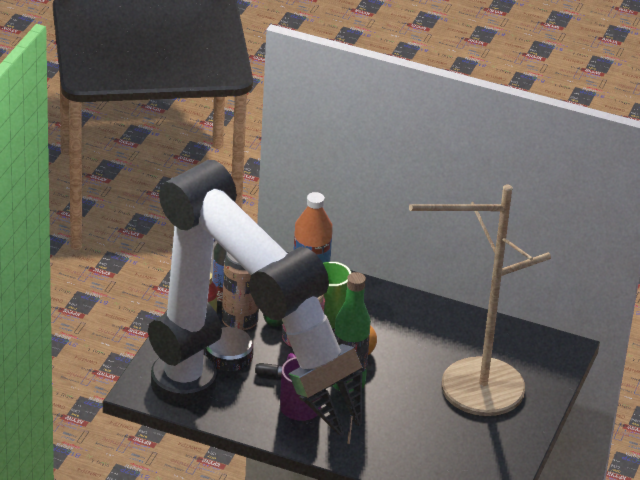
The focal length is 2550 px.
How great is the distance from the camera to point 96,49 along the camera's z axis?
19.370ft

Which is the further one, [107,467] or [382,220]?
[107,467]

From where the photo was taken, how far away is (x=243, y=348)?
4.401 m

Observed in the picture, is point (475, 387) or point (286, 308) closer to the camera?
point (286, 308)

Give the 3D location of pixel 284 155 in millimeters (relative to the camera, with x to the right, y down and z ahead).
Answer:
(-67, -160, 4831)

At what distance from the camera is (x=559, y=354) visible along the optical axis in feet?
14.720

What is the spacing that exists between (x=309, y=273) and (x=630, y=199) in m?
0.861

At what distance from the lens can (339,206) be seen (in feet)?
15.923

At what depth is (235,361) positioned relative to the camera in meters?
4.388

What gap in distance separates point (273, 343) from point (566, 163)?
62.9 cm

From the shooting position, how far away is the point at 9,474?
5035 millimetres

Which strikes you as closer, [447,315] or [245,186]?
[447,315]

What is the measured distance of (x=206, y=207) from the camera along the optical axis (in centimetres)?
404.6

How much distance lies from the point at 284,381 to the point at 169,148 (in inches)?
85.84

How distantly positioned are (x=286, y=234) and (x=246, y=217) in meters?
0.910

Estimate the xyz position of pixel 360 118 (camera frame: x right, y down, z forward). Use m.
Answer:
(0.075, -0.225, 4.713)

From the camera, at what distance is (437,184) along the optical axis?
15.534 ft
